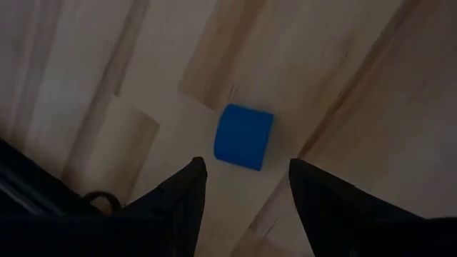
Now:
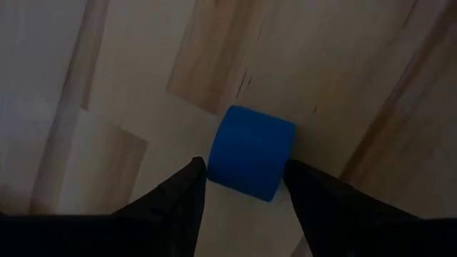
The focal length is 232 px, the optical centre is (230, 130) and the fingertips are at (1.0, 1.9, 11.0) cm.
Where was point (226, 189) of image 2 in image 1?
[226, 164]
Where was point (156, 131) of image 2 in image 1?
[168, 117]
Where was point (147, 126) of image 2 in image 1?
[162, 113]
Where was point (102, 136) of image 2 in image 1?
[127, 117]
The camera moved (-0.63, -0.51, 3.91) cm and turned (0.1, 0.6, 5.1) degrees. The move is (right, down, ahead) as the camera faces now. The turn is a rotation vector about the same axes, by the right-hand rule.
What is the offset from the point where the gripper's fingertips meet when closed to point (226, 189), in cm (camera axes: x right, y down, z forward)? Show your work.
Match in image 1: (226, 164)
Lens distortion: small
Corrected for the turn = (226, 164) rotated by (-0.1, -0.6, -5.1) degrees = (227, 165)
Shift in y = 165 - 189 = -24 px
Pixels from centre = 165 - 130 = 35 px
Depth = (focal length · move down - pixels from centre · move ahead) / shift = (232 · (-0.51) - 35 · 3.91) / (-24) = (-118.32 - 136.85) / (-24) = -255.17 / (-24) = 10.6 cm
Right of the camera = (x - centre x) · depth / focal length = (226 - 230) · 10.6 / 232 = -0.2 cm
Down from the camera = (y - centre y) · depth / focal length = (189 - 130) · 10.6 / 232 = 2.7 cm
From the fingertips = (right, down, depth) - fingertips = (-0.2, 2.7, 10.6) - (1.0, 1.9, 11.0) = (-1.2, 0.8, -0.4) cm
If I closed now, would that point be between the fingertips? yes
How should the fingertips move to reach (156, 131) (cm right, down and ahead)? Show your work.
Match in image 1: (168, 117)
Lens distortion: small, but the point shifts too little to triangulate reliably
Depth ≈ 11.3 cm
Right of the camera = (x - centre x) · depth / focal length = (156 - 230) · 11.3 / 232 = -3.6 cm
Down from the camera = (y - centre y) · depth / focal length = (131 - 130) · 11.3 / 232 = 0.0 cm
From the fingertips = (right, down, depth) - fingertips = (-3.6, 0.0, 11.3) - (1.0, 1.9, 11.0) = (-4.6, -1.9, 0.3) cm
If I closed now, would that point be between the fingertips? maybe
